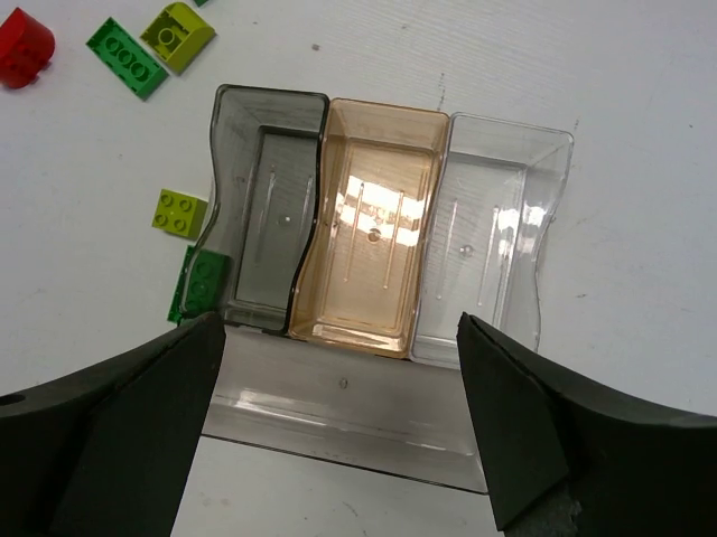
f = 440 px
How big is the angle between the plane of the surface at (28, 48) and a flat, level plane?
86 degrees
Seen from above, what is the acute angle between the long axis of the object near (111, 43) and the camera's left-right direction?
45 degrees
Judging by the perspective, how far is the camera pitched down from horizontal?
84 degrees
